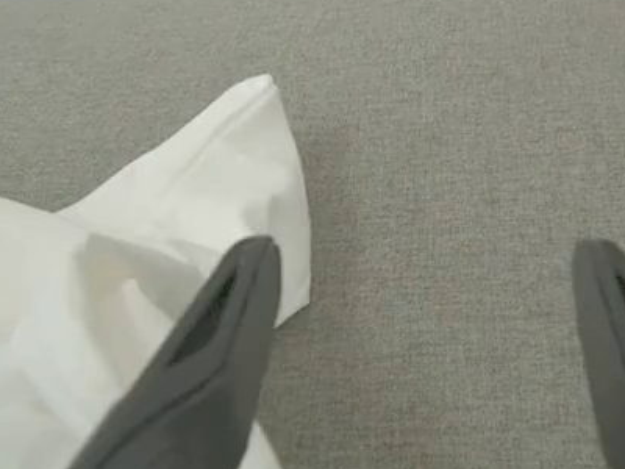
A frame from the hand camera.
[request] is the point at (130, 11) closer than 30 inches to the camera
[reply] Yes
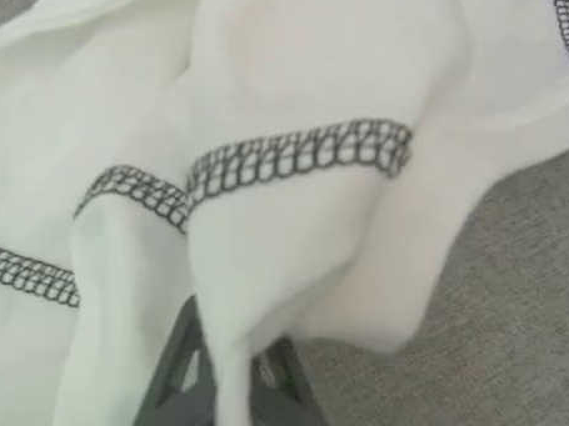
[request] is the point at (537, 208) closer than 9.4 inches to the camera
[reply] Yes
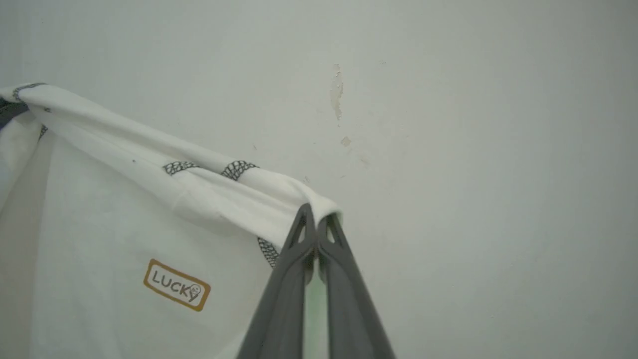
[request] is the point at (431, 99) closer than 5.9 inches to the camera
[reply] No
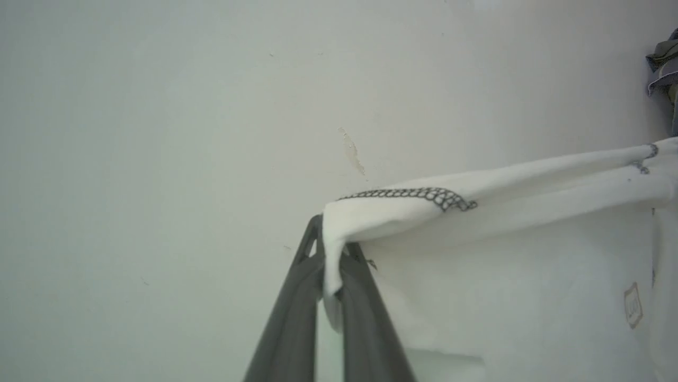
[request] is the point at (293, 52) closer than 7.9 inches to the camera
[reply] No
